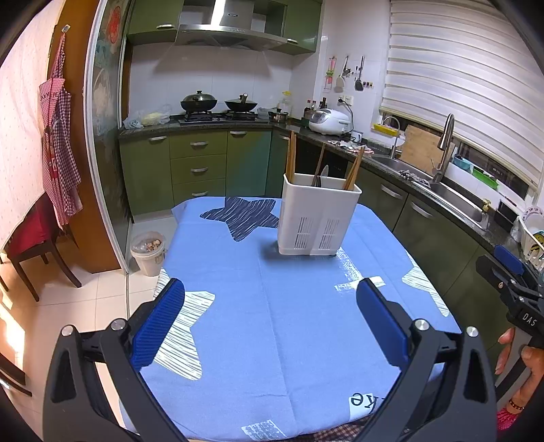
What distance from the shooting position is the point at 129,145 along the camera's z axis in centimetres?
123.4

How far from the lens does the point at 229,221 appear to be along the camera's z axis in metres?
0.52

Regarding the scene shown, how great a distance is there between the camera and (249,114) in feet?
5.79

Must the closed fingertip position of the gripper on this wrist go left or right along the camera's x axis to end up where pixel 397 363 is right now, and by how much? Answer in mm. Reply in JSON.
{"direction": "right", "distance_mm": 51}

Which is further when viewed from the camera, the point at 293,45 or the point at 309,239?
the point at 293,45

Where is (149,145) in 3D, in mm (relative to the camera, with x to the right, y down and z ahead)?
(-915, -590, 1321)

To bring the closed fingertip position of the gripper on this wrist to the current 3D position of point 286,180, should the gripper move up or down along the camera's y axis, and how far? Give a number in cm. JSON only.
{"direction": "up", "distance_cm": 11.2}

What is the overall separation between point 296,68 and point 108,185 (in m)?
2.19

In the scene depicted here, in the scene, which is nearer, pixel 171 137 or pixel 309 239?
pixel 309 239

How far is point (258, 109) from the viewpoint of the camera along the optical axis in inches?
81.07

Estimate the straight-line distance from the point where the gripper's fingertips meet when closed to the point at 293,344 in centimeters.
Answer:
20.6

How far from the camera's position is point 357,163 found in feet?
1.26

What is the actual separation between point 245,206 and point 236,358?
1.389 feet

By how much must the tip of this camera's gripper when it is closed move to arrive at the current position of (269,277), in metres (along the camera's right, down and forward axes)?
(0.000, 0.068, 0.252)

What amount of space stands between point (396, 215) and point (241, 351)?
0.92 metres

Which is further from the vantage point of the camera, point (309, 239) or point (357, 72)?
point (357, 72)

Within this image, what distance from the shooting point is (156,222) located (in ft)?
5.43

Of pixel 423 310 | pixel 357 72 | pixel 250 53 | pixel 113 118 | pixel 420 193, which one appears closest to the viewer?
pixel 423 310

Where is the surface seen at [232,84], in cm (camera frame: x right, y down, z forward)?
(-38.7, -143.3, 180.6)

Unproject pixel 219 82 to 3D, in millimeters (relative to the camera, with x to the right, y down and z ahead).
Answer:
(-509, -1425, 1731)

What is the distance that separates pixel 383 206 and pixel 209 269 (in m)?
0.90

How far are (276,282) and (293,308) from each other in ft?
0.21

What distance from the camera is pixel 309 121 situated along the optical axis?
5.086 ft

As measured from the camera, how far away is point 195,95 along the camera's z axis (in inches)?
56.77

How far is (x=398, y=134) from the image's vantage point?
1.25 meters

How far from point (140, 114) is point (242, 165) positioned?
1049 millimetres

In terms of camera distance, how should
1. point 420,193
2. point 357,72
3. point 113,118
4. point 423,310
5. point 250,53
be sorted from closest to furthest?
point 423,310, point 420,193, point 113,118, point 357,72, point 250,53
